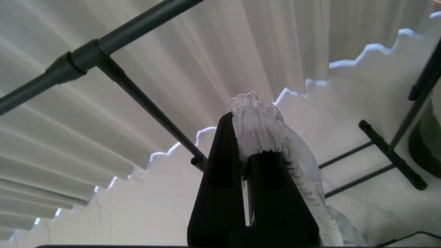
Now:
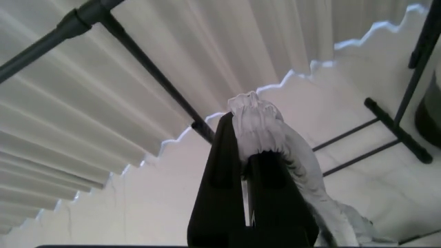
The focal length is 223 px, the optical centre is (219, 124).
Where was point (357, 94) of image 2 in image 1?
[351, 115]
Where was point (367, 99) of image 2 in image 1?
[362, 121]
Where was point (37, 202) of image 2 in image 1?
[13, 223]
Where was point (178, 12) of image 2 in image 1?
[175, 30]
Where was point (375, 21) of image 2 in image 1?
[369, 42]
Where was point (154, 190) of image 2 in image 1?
[143, 208]
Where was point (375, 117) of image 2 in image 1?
[369, 140]
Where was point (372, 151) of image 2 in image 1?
[367, 175]
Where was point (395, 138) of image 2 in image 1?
[390, 163]
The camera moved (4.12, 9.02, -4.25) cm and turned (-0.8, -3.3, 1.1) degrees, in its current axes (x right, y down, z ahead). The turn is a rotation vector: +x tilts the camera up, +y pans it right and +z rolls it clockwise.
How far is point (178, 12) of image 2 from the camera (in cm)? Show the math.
In image 1: (175, 30)
Lens distortion: small
Without the rotation = (175, 30) rotated by (0.8, 3.3, -1.1) degrees = (186, 28)
Parallax in y = 28 - 12 = 16 px
Pixels from centre = 28 - 124 = -96 px
Depth = (focal length * move down - pixels from centre * move ahead) / parallax = (223 * 9.02 - (-96) * (-4.25)) / 16 = (2011.46 - 408) / 16 = 1603.46 / 16 = 100.2 cm
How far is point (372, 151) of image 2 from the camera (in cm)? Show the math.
In image 1: (367, 175)
Lens distortion: small
Without the rotation = (367, 175) rotated by (0.8, 3.3, -1.1) degrees = (387, 171)
Parallax in y = 171 - 151 = 20 px
Pixels from centre = 171 - 124 = 47 px
Depth = (focal length * move down - pixels from centre * move ahead) / parallax = (223 * 9.02 - 47 * (-4.25)) / 20 = (2011.46 - (-199.75)) / 20 = 2211.21 / 20 = 110.6 cm
